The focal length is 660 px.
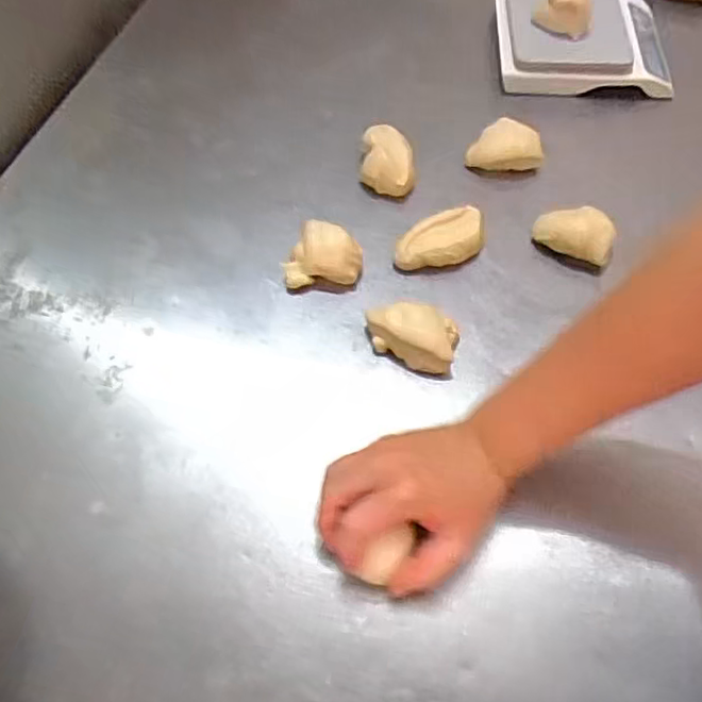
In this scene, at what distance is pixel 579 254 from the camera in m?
0.59

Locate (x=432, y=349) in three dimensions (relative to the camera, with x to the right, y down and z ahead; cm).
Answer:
(6.5, -0.1, 53.4)

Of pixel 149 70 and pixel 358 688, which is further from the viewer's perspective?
pixel 149 70

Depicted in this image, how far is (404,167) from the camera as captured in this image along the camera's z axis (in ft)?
2.05

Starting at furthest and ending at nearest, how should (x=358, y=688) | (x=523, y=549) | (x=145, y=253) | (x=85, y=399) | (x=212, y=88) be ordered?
1. (x=212, y=88)
2. (x=145, y=253)
3. (x=85, y=399)
4. (x=523, y=549)
5. (x=358, y=688)

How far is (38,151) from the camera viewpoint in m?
0.68

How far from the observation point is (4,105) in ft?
2.96

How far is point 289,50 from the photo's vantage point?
76.7 centimetres

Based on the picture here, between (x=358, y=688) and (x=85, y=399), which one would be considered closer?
(x=358, y=688)

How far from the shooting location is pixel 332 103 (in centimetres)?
71.2

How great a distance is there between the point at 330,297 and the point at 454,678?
0.31 m

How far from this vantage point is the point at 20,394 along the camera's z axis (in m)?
0.55

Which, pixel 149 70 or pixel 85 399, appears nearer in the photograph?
pixel 85 399

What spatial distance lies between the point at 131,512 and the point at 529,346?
0.34 metres

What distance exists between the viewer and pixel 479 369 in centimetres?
53.9

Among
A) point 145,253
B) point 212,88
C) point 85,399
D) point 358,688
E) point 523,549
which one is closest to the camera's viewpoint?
point 358,688

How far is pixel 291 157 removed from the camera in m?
0.67

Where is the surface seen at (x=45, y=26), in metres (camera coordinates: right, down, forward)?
(-0.388, -0.413, 0.843)

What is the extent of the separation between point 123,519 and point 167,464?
5.0cm

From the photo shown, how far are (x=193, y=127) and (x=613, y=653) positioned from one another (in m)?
0.61

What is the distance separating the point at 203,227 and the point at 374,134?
0.620 ft

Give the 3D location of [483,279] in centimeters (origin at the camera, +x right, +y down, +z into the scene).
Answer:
(11.9, -6.5, 59.6)

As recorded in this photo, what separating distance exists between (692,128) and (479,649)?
0.59 meters
